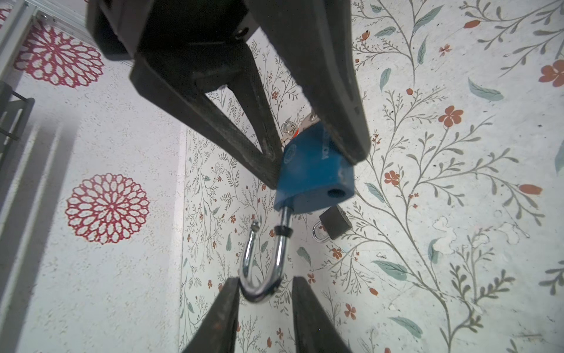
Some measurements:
**Tell me how wide the blue padlock @ (316, 181) is.
[A] 47 millimetres [B] 33 millimetres**
[B]

**Tell which is farther away: the black padlock @ (333, 218) or the blue padlock @ (316, 181).
[A] the black padlock [B] the blue padlock**
[A]

